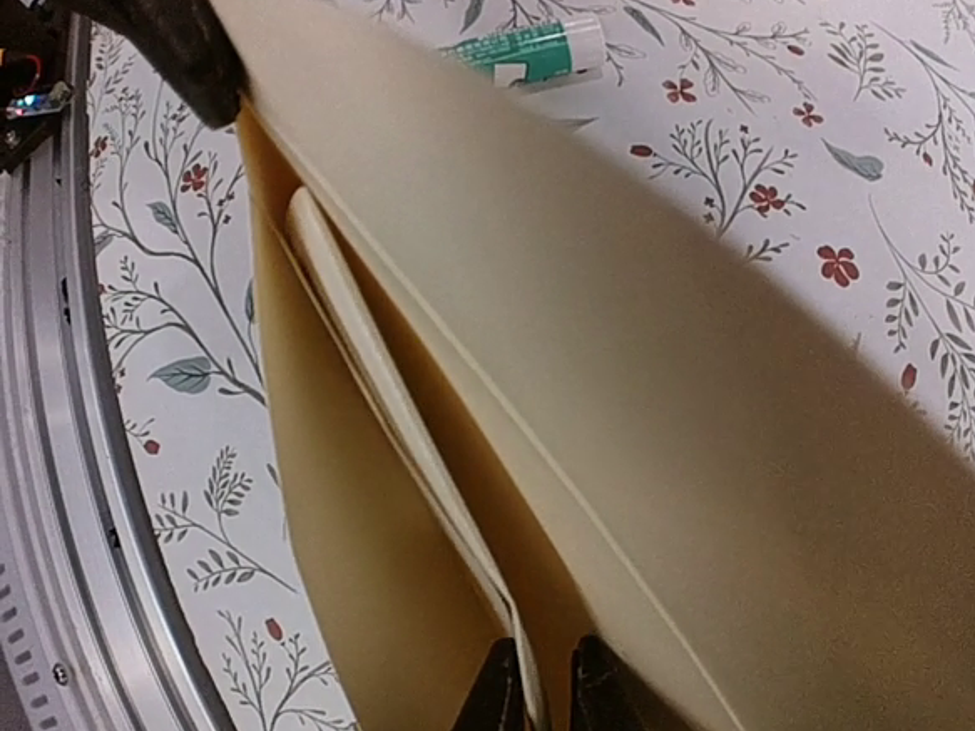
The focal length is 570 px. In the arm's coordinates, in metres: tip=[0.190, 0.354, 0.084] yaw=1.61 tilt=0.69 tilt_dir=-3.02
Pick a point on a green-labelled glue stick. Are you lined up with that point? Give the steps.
Green-labelled glue stick: pixel (541, 52)
Going straight down, the gripper lands at: (561, 595)
Error right in the picture ~ -0.001 m
Error up in the picture ~ 0.190 m
Picture right, in the arm's axes = (cos(yaw), sin(yaw)) = (cos(1.61), sin(1.61)) = (-0.039, 0.999)
Picture up, in the arm's axes = (-sin(yaw), cos(yaw)) = (-0.999, -0.039)
Move = error right * picture right + error up * picture up = -0.001 * (-0.039, 0.999) + 0.190 * (-0.999, -0.039) = (-0.190, -0.008) m
Goal = tip + move = (0.190, 0.354) + (-0.190, -0.008) = (0.000, 0.346) m
Length of the move = sqrt((-0.190)**2 + (-0.008)**2) = 0.190 m
Lined up (within 0.02 m)? 0.190 >= 0.02, so no
